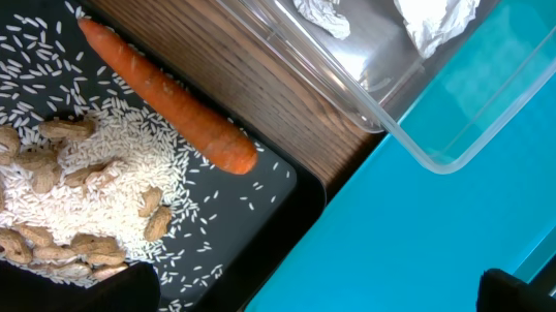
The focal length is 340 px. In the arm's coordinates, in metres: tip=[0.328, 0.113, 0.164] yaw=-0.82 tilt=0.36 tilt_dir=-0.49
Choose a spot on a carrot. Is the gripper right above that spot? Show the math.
Carrot: pixel (209, 131)
Going straight down, the gripper lands at: (245, 144)
Gap right in the picture ≈ -0.022 m
Gap up in the picture ≈ 0.010 m
Picture right, in the arm's axes = (cos(yaw), sin(yaw)) = (cos(-0.82), sin(-0.82)) = (0.682, -0.731)
Picture up, in the arm's axes = (-sin(yaw), cos(yaw)) = (0.731, 0.682)
Move = gap right × picture right + gap up × picture up = -0.022 × (0.682, -0.731) + 0.010 × (0.731, 0.682) = (-0.008, 0.023) m
Goal = tip + move = (0.328, 0.113) + (-0.008, 0.023) = (0.320, 0.136) m
Length of the move = √((-0.008)² + 0.023²) = 0.024 m
Lined up (within 0.02 m)? 0.024 ≥ 0.02, so no
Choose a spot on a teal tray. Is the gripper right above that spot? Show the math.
Teal tray: pixel (372, 285)
Going straight down, the gripper lands at: (245, 144)
Gap right in the picture ≈ 0.120 m
Gap up in the picture ≈ -0.168 m
Picture right, in the arm's axes = (cos(yaw), sin(yaw)) = (cos(-0.82), sin(-0.82)) = (0.682, -0.731)
Picture up, in the arm's axes = (-sin(yaw), cos(yaw)) = (0.731, 0.682)
Move = gap right × picture right + gap up × picture up = 0.120 × (0.682, -0.731) + (-0.168) × (0.731, 0.682) = (-0.041, -0.202) m
Goal = tip + move = (0.328, 0.113) + (-0.041, -0.202) = (0.287, -0.089) m
Length of the move = √((-0.041)² + (-0.202)²) = 0.206 m
Lined up (within 0.02 m)? 0.206 ≥ 0.02, so no
